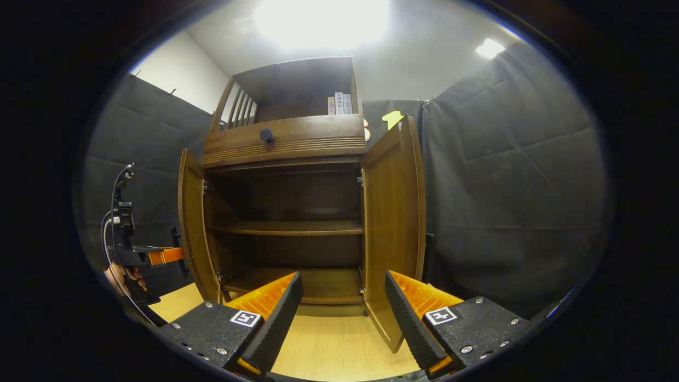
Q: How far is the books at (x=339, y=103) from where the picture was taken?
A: approximately 74.8 cm
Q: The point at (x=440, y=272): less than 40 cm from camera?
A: no
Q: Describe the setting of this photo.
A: A wooden cabinet stands on a light wood surface, with dark cloth or sheeting hung around it.
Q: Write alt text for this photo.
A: Fisheye view of a gripper with black and orange jaws facing a brown wooden cabinet with its doors open and shelves empty.
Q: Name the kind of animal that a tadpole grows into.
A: A tadpole grows into a frog or a toad.
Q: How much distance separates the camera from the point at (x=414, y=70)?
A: approximately 125.8 cm
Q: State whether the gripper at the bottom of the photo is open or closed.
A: It is open.
